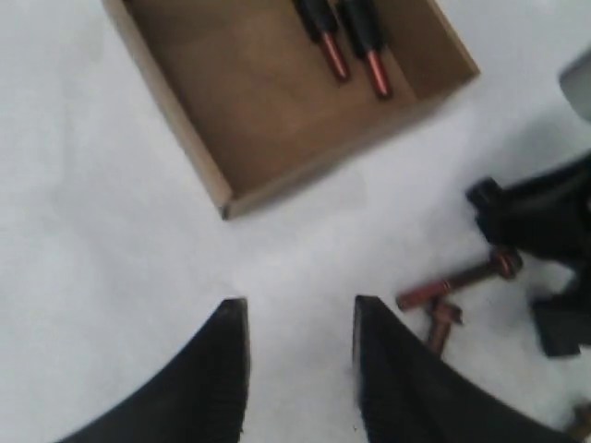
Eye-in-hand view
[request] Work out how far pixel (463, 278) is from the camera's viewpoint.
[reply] 9.3 inches
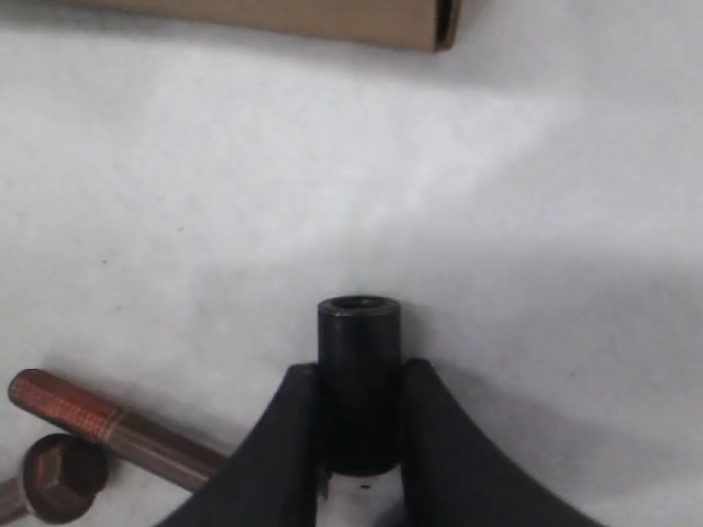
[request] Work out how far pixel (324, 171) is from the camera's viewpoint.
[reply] 4.7 inches
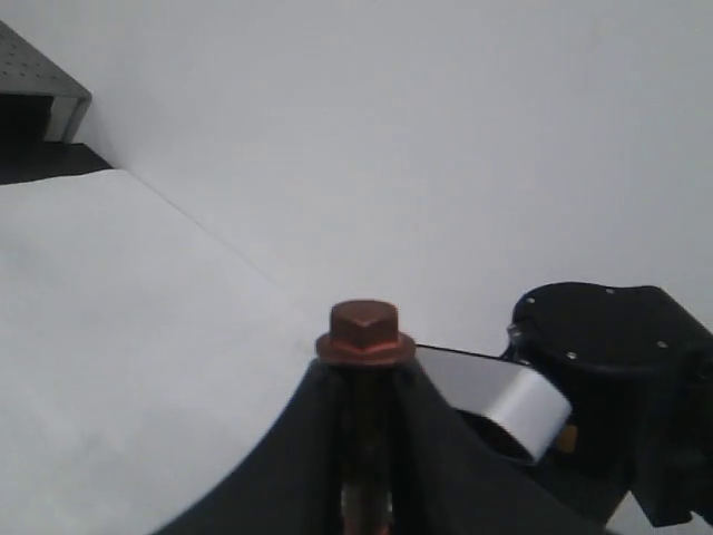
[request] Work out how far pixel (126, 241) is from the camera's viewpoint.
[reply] 24.4 inches
